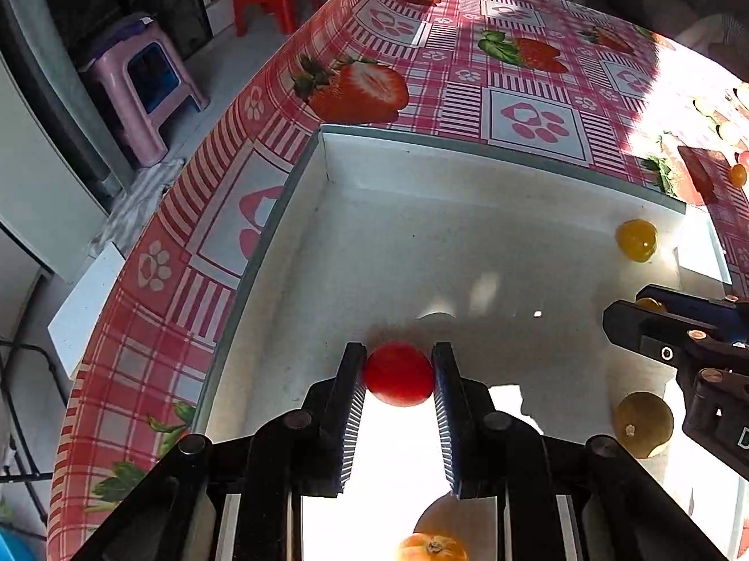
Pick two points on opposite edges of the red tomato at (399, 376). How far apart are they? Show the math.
Real span ≈ 2.2 cm
Edge pixels: (389, 405), (411, 344)
Apparent span = √((411 - 389)² + (405 - 344)²) = 65 px
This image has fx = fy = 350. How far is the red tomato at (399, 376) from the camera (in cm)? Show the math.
Distance = focal length · real span / apparent span = 350 · 2.2 / 65 = 11.8 cm
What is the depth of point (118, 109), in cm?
79.6
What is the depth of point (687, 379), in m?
0.076
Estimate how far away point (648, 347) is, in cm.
10.3
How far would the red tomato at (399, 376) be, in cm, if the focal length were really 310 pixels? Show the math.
Distance = focal length · real span / apparent span = 310 · 2.2 / 65 = 10.5 cm
